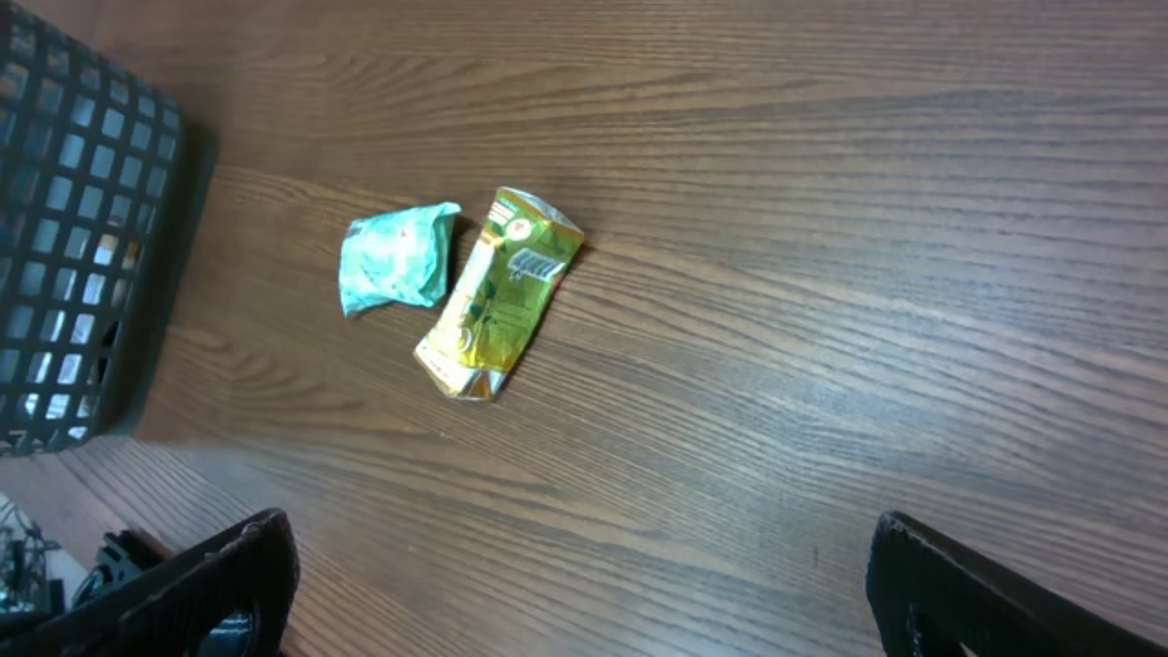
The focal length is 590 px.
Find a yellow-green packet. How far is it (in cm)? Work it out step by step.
Pixel: (468, 353)
Edges: (444, 391), (547, 204)
Span in the image = sqrt((547 - 444)^2 + (391 - 204)^2) = 213 px
Actual span ≈ 13.4 cm
Distance = focal length * actual span / span in the image = 590 * 13.4 / 213 = 37.1 cm
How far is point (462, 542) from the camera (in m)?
0.405
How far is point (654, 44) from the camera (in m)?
0.404
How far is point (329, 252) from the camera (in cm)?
51.1
